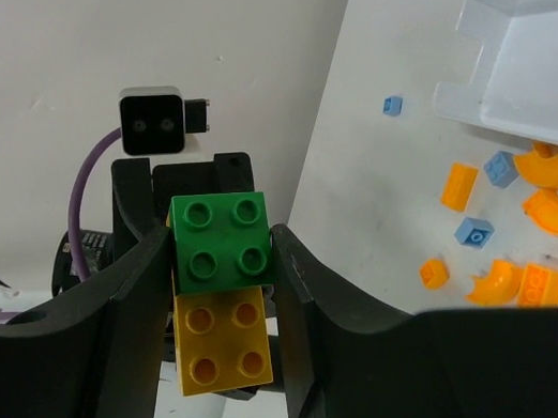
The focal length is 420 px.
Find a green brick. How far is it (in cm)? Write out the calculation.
Location: (221, 229)
Opposite edges: (217, 194), (225, 289)
Size in the image = √((225 - 217)² + (289 - 194)²) = 95 px
Actual size ≈ 3.1 cm
Depth = focal length × actual size / size in the image = 420 × 3.1 / 95 = 13.7 cm
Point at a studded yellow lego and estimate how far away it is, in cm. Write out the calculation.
Location: (221, 333)
Opposite edges: (215, 292), (227, 389)
Size in the image = √((227 - 215)² + (389 - 292)²) = 98 px
Actual size ≈ 3.2 cm
Depth = focal length × actual size / size in the image = 420 × 3.2 / 98 = 13.7 cm
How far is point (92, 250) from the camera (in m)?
0.31
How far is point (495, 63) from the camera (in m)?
0.29
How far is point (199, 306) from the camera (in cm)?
13.6
